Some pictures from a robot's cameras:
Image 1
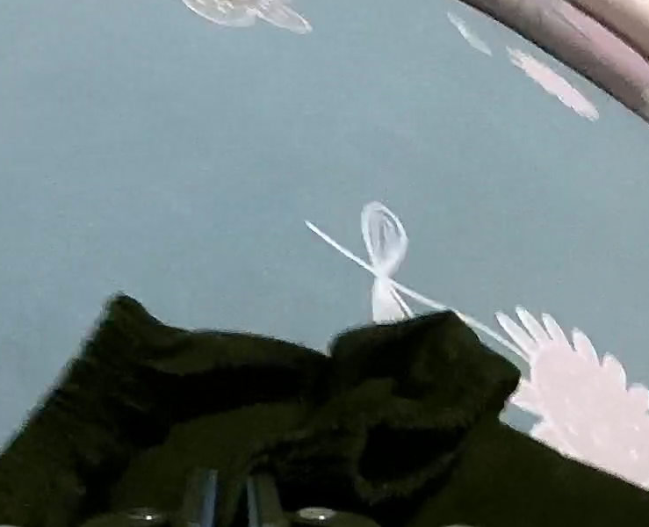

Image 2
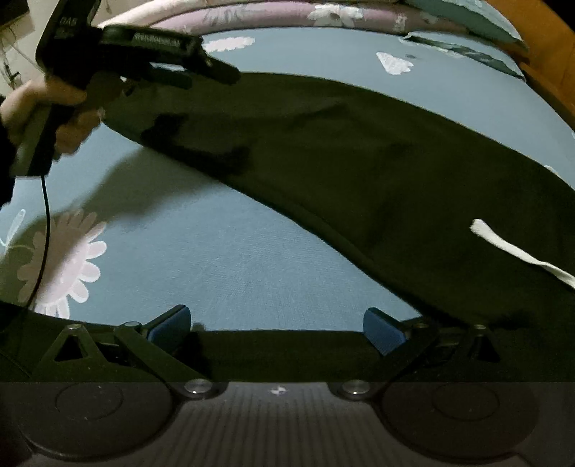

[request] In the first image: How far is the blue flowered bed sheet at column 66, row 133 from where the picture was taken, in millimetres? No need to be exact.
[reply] That's 306 mm.
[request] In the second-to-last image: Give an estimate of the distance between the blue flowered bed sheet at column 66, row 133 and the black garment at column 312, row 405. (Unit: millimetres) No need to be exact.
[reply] It comes to 191 mm.
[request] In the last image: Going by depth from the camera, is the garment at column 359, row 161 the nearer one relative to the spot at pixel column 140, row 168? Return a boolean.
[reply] True
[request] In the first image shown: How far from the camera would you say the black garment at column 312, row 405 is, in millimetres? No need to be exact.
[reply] Depth: 220 mm.
